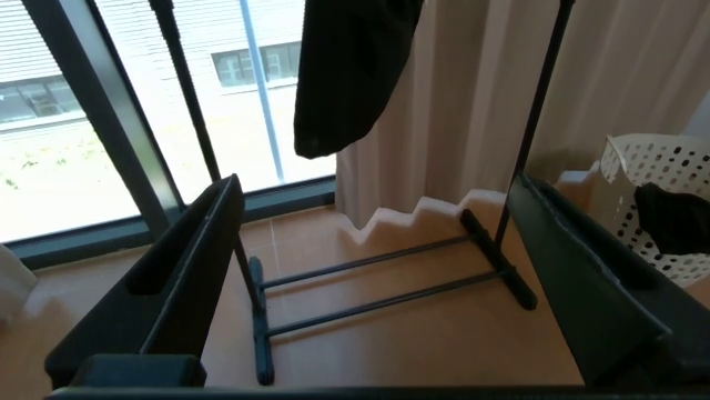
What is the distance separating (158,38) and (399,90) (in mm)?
679

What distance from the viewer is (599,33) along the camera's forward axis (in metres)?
1.051

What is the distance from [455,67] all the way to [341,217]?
25.70 inches

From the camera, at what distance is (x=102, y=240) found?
4.080ft

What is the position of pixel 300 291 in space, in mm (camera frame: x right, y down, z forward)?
(-155, 283, 1124)

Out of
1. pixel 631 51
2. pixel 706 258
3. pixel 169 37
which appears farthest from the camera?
pixel 631 51

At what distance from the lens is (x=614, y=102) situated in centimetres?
126.4

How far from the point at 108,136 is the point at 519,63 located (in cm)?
117.6

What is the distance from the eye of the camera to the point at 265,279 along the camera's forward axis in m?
1.162

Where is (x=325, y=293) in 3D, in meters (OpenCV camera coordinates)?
(-0.075, 0.286, 1.111)

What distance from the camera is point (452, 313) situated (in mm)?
1033

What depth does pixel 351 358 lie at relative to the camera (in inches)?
37.36

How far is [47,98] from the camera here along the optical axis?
99.5 cm

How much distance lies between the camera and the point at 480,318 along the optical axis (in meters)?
1.019

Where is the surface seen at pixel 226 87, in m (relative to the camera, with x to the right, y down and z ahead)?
(-0.385, -0.354, 1.133)

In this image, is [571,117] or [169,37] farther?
[571,117]

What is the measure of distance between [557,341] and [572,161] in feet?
2.494

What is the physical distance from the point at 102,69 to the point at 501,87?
112.0cm

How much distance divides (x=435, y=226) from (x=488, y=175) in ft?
0.930

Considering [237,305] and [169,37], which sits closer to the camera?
[169,37]

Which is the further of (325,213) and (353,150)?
(325,213)

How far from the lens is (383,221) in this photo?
1343mm

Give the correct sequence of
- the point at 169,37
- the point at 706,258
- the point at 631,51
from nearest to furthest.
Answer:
the point at 169,37 → the point at 706,258 → the point at 631,51
